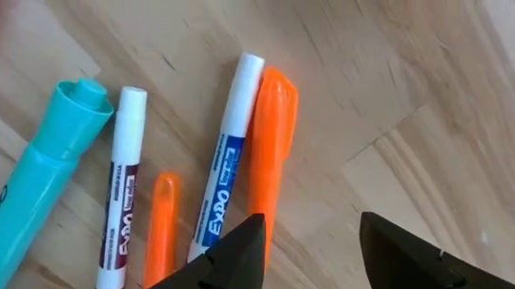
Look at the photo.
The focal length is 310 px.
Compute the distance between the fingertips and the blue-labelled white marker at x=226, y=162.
4.1 centimeters.
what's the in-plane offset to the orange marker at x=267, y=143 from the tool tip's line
Left: 1.8 centimeters, then up: 2.6 centimeters.
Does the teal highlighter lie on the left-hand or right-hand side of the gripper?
Left.
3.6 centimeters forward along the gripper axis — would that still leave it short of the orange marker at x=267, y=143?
Nope.
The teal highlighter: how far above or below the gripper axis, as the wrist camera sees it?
Up: 1.4 centimeters.
